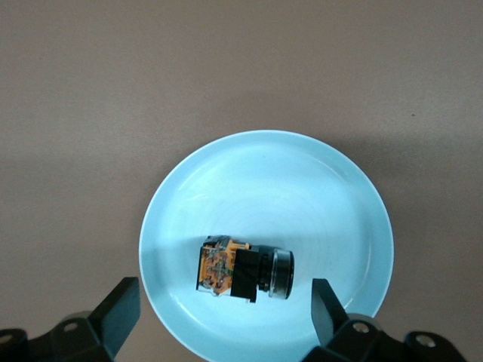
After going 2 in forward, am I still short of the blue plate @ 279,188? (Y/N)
Y.
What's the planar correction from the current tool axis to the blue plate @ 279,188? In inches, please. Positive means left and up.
-1.5, 2.1
